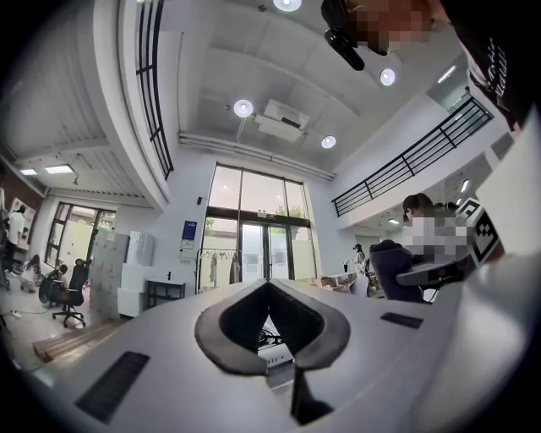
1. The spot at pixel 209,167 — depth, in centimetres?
351 centimetres
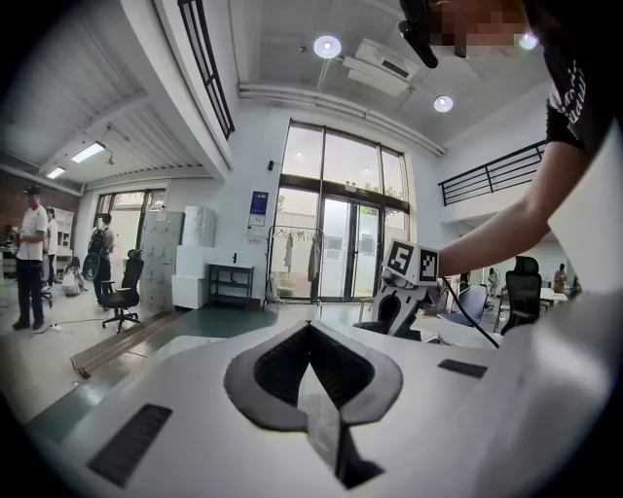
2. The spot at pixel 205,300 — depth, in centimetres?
212 centimetres
